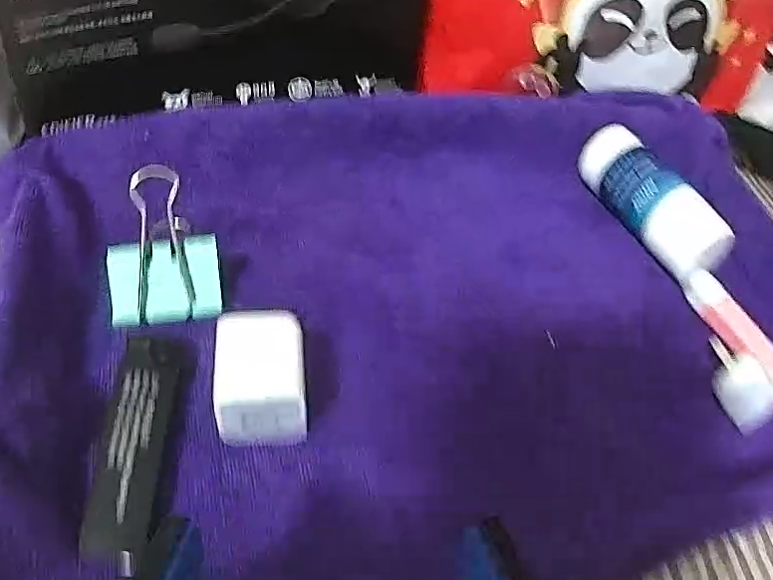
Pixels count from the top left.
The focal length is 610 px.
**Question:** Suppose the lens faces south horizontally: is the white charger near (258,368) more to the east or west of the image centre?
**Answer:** East

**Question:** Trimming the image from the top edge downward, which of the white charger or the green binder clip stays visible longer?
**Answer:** The white charger

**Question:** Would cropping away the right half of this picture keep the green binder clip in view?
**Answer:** Yes

